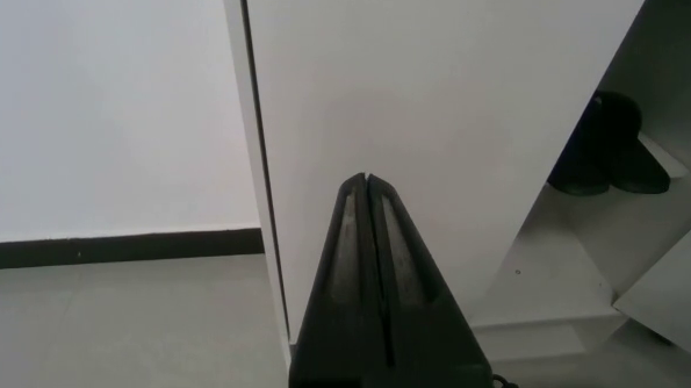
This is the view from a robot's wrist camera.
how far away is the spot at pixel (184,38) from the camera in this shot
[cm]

51.8 cm

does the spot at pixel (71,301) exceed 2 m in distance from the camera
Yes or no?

no

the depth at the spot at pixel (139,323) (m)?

0.696 m

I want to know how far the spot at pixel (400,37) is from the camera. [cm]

24.3 cm

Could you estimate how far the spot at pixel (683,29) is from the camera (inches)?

19.8 in

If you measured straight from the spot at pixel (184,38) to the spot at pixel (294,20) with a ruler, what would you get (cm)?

36.8 cm

